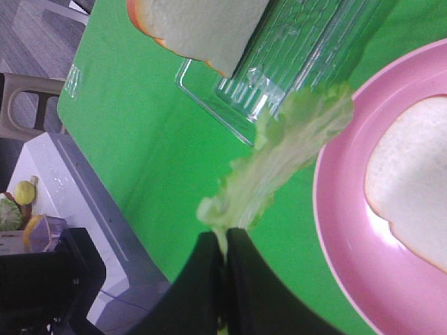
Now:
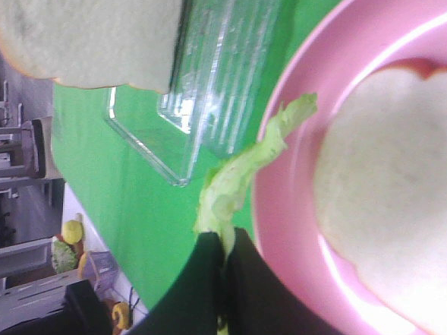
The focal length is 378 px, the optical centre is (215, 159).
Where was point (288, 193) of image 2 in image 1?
[340, 170]
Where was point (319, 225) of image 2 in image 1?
[368, 194]
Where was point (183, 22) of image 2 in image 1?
[260, 26]
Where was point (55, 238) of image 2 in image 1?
[2, 195]
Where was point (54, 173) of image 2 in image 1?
[5, 131]
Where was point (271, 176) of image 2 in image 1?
[331, 155]
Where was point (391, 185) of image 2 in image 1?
[431, 170]
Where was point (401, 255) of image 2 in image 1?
[429, 215]
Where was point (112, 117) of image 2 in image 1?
[181, 84]
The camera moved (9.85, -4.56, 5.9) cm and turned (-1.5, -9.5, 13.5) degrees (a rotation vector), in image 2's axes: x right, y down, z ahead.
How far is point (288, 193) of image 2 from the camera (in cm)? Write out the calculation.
Same point in image 1: (340, 170)
Lens distortion: small
With the camera's turn undone = (340, 170) rotated by (1.5, 9.5, -13.5) degrees = (412, 121)
Disparity in x = 412 − 288 = 124 px
Pixels from centre = 412 − 215 = 197 px
Depth = (focal length × move right − pixels from centre × move ahead) ÷ disparity = (378 × 9.85 − 197 × 5.9) ÷ 124 = (3723.3 − 1162.3) ÷ 124 = 2561 ÷ 124 = 20.7 cm
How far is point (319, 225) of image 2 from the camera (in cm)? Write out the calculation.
Same point in image 1: (368, 194)
Lens distortion: small
With the camera's turn undone = (368, 194) rotated by (1.5, 9.5, -13.5) degrees = (449, 139)
Disparity in x = 449 − 319 = 130 px
Pixels from centre = 449 − 215 = 234 px
Depth = (focal length × move right − pixels from centre × move ahead) ÷ disparity = (378 × 9.85 − 234 × 5.9) ÷ 130 = (3723.3 − 1380.6) ÷ 130 = 2342.7 ÷ 130 = 18.0 cm
